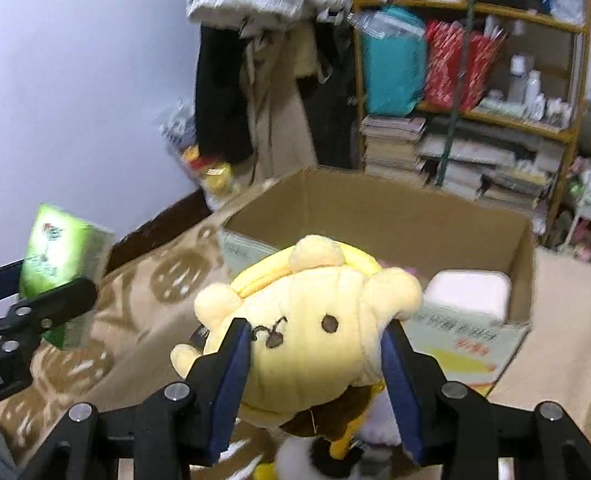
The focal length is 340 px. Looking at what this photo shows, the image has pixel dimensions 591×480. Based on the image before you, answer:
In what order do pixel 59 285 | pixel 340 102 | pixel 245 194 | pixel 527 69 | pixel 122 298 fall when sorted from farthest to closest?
pixel 340 102
pixel 527 69
pixel 245 194
pixel 122 298
pixel 59 285

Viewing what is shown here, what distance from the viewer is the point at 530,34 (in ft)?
2.478

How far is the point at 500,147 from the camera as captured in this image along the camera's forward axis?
2.876ft

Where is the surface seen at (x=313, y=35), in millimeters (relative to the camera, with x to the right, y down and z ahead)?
(48, -653, 935)

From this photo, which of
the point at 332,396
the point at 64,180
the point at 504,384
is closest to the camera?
the point at 332,396

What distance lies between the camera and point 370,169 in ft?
3.618

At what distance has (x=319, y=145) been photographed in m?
1.153

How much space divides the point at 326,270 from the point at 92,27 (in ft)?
3.752

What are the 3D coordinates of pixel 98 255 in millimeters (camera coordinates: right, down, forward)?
(-107, 8, 161)

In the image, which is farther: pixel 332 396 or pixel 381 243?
pixel 381 243

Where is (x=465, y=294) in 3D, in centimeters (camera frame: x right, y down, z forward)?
(14.0, 4.5, 25.2)

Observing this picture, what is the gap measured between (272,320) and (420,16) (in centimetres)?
100.6

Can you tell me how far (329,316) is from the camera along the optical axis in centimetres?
11.4

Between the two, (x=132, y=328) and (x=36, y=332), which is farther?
(x=132, y=328)

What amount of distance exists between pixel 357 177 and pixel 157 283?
28.4 cm

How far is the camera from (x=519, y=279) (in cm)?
22.8

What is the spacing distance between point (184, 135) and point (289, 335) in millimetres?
1073

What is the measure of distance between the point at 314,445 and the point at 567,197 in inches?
38.93

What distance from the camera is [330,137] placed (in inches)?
45.45

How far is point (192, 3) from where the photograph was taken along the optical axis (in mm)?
596

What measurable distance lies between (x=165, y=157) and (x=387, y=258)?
1043 millimetres

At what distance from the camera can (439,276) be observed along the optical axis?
0.288 meters

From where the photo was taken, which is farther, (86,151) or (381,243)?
(86,151)
